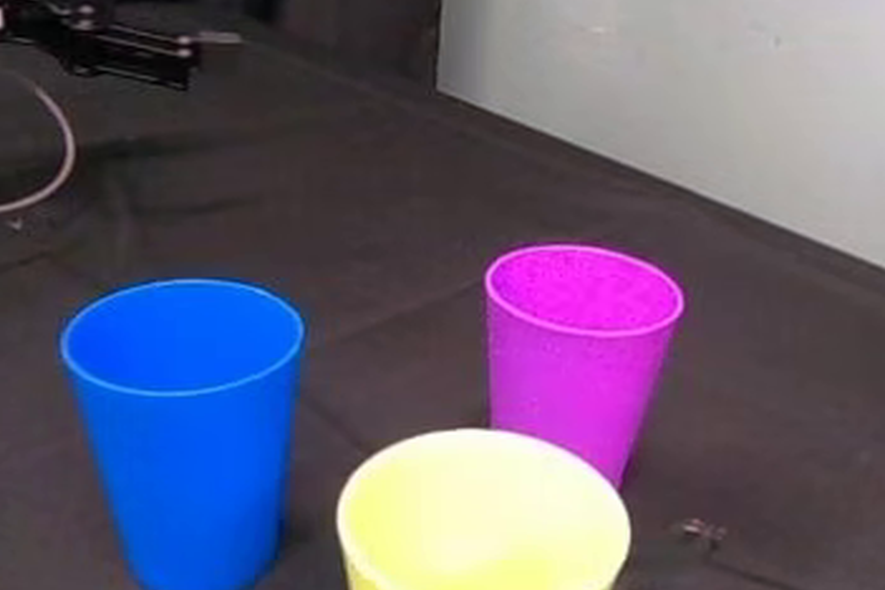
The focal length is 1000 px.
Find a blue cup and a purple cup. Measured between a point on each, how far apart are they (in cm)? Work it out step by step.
Blue cup: pixel (185, 369), depth: about 30.8 cm
Purple cup: pixel (543, 331), depth: about 29.5 cm
Gap in the image plane: about 11.1 cm
Depth gap = 30.8 - 29.5 = 1.3 cm
Distance = sqrt(gap in the image plane^2 + depth gap^2) = sqrt(11.1^2 + 1.3^2) = 11.2 cm
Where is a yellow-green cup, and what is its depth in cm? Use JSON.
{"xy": [482, 535], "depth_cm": 25.0}
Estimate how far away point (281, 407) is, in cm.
27.3
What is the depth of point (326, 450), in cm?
36.9
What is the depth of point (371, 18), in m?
0.990
